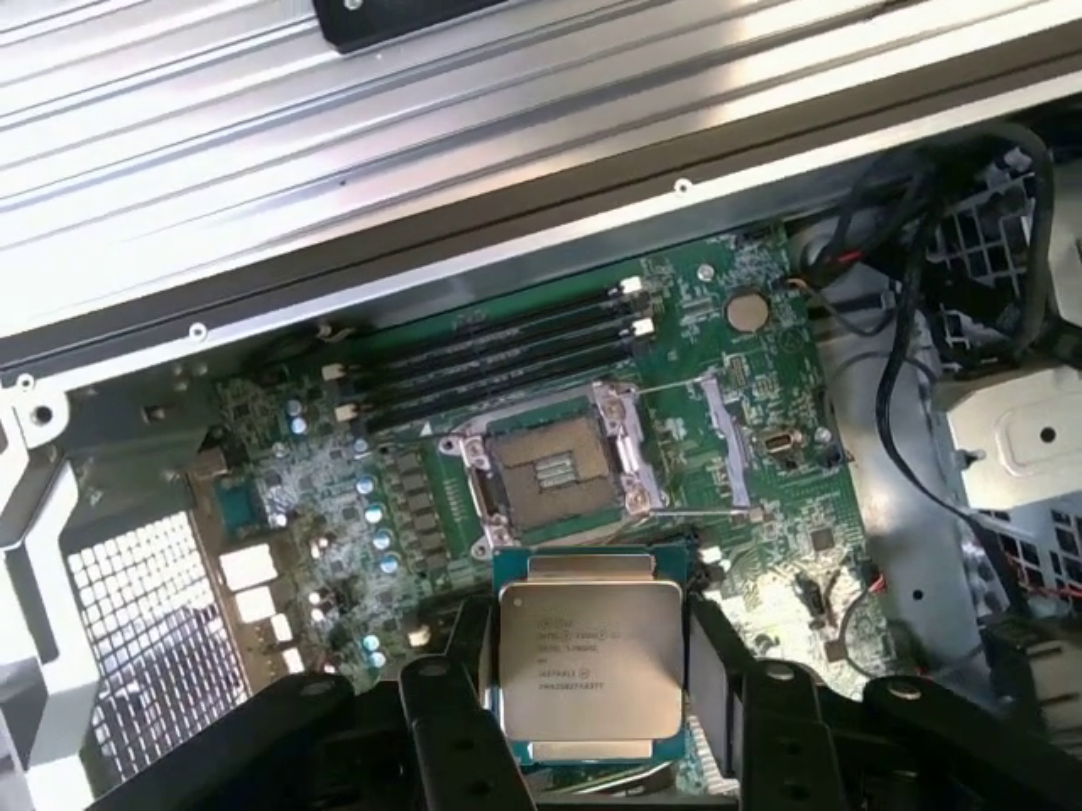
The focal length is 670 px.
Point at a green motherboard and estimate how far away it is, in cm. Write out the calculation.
Pixel: (629, 401)
Edges: (294, 589), (843, 451)
Apparent size = √((843 − 294)² + (589 − 451)²) = 566 px
Actual size ≈ 28.7 cm
Depth = focal length × actual size ÷ apparent size = 670 × 28.7 ÷ 566 = 34.0 cm
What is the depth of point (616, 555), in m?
0.147
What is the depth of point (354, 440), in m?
0.332
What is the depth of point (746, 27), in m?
0.345
